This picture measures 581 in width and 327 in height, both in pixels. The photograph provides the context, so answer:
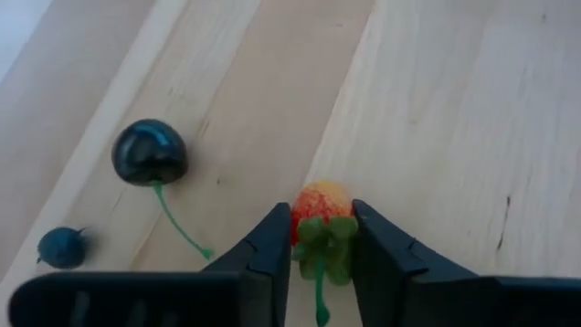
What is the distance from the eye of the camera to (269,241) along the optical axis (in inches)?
2.91

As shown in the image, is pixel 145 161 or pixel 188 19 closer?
pixel 145 161

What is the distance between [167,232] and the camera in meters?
0.105

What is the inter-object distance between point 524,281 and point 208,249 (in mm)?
90

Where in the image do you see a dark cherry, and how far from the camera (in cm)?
(150, 152), 9.5 cm

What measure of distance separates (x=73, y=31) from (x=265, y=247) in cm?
12.7

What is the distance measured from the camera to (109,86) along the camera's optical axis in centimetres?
11.9

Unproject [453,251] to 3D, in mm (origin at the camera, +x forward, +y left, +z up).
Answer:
(99, -55, -30)

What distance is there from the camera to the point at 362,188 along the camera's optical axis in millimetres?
105

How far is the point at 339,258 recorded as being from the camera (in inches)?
3.54

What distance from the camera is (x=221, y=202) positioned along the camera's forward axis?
0.351 feet

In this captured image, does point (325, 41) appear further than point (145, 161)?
Yes

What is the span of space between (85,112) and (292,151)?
3.31 inches

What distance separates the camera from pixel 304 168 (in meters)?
0.108

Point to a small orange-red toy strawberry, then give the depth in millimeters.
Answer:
(322, 202), 95 millimeters

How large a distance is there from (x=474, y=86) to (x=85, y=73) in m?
0.154

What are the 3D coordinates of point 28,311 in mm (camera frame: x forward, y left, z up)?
(36, 32, -18)

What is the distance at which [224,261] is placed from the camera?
2.52 inches
